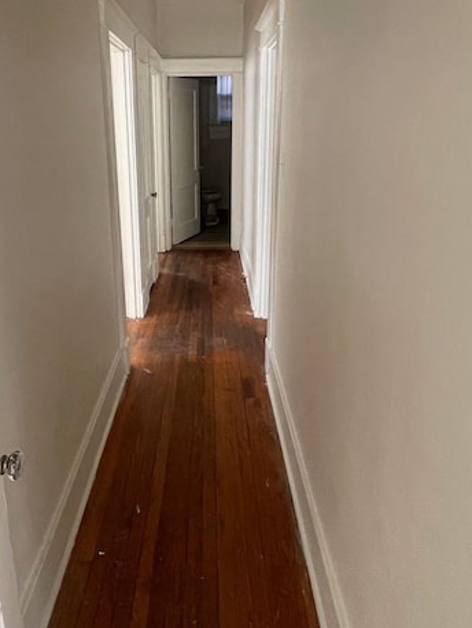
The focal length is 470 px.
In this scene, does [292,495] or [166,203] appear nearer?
[292,495]

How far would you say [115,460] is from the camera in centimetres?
224

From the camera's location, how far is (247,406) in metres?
2.65

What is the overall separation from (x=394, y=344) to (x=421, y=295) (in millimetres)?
162

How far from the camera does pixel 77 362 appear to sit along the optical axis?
1.92 m

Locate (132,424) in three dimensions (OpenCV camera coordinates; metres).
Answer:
(-0.54, 0.54, 2.48)

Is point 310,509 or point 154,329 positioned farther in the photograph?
point 154,329

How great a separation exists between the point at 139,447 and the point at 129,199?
1659 millimetres

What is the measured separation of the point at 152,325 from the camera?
3.55 m

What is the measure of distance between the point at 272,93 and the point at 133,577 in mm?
2515

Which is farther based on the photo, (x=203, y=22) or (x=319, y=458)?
(x=203, y=22)

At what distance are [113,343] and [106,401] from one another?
1.09 ft

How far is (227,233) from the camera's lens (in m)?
6.20

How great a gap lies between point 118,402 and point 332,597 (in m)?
1.48

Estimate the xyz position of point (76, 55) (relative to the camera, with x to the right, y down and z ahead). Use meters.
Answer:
(-0.63, -1.02, 1.68)

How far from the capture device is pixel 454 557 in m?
0.80

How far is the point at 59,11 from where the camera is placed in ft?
4.88

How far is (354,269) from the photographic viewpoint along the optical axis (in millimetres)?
1222

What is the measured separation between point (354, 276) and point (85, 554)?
4.55 ft

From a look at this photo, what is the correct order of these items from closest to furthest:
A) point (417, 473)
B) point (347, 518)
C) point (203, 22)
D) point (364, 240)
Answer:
1. point (417, 473)
2. point (364, 240)
3. point (347, 518)
4. point (203, 22)

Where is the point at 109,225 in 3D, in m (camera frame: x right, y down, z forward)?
(-0.65, -0.46, 2.32)

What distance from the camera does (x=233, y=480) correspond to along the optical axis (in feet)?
7.05

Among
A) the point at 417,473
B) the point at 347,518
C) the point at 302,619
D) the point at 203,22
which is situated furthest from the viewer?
the point at 203,22
